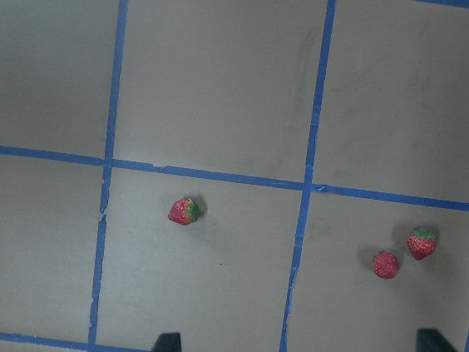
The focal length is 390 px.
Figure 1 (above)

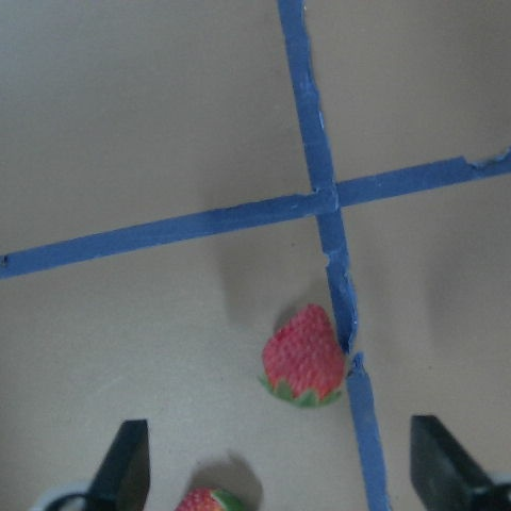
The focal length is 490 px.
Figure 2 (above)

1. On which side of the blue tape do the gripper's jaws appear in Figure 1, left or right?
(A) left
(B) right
B
